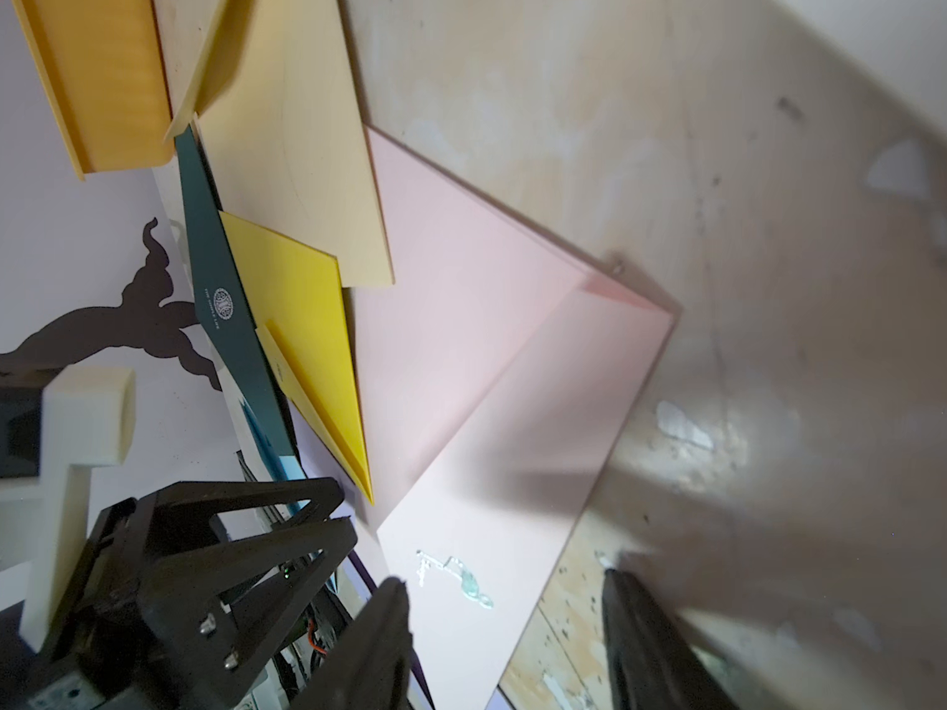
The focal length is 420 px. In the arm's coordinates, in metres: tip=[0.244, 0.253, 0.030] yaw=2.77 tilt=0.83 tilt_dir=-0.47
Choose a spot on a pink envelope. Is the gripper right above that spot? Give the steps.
Pink envelope: pixel (508, 349)
Where the gripper would land: (569, 549)
Error right in the image ≈ -0.022 m
Error up in the image ≈ 0.046 m
Image right, in the arm's axes = (cos(yaw), sin(yaw)) = (cos(2.77), sin(2.77)) = (-0.932, 0.363)
Image up, in the arm's axes = (-sin(yaw), cos(yaw)) = (-0.363, -0.932)
Move = error right × image right + error up × image up = -0.022 × (-0.932, 0.363) + 0.046 × (-0.363, -0.932) = (0.004, -0.051) m
Goal = tip + move = (0.244, 0.253) + (0.004, -0.051) = (0.248, 0.202) m
Distance to move = √(0.004² + (-0.051)²) = 0.051 m
Lined up (within 0.02 m)? 0.051 ≥ 0.02, so no
